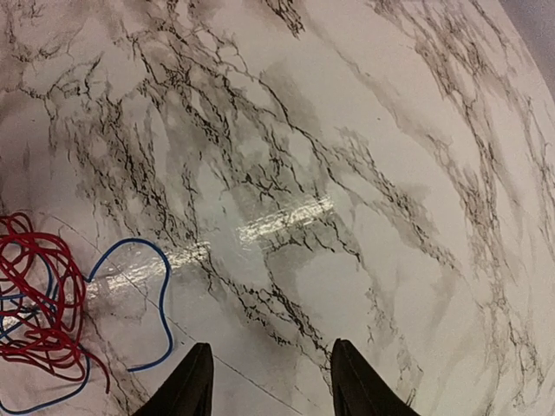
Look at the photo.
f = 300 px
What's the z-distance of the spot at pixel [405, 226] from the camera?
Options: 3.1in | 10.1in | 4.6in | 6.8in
6.8in
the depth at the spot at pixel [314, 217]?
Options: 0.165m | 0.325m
0.165m
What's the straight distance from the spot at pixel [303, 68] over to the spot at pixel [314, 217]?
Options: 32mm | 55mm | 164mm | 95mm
95mm
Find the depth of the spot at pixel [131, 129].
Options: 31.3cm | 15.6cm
15.6cm
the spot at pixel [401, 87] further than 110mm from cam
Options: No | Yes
Yes
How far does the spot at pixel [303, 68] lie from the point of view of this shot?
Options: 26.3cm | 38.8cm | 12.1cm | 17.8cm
17.8cm
